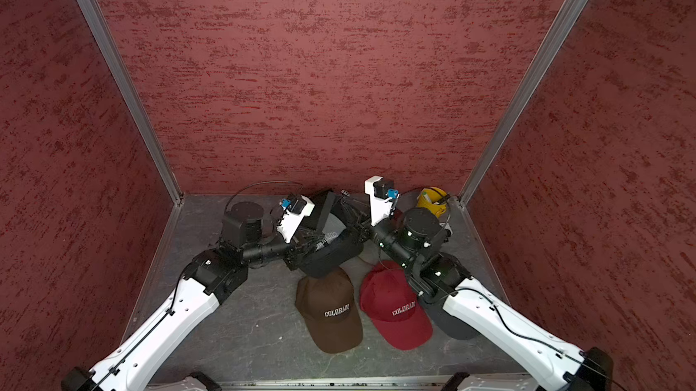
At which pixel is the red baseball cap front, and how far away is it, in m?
(391, 303), 0.856 m
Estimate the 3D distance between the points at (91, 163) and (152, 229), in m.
0.357
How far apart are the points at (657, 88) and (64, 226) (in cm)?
127.2
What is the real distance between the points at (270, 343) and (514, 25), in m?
1.086
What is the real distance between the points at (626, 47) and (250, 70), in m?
0.878
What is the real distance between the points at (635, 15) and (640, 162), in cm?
30.8
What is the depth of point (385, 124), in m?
1.003
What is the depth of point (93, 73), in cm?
78.4
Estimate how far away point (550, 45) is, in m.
0.802
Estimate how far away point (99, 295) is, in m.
0.813
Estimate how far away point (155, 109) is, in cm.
97.4
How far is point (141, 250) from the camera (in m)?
1.020
